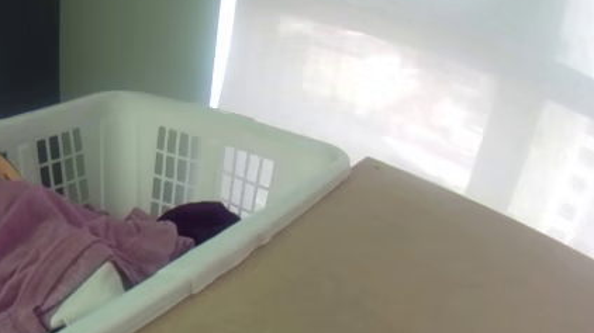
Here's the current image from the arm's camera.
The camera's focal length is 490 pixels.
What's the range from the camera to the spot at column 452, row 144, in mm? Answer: About 792 mm
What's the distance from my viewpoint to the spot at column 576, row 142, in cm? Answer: About 68.6 cm
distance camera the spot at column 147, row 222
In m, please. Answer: About 0.502 m
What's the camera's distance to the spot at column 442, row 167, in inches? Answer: About 31.9 in
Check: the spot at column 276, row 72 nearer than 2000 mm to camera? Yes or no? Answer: Yes
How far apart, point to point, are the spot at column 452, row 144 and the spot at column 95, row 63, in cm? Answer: About 88.6 cm
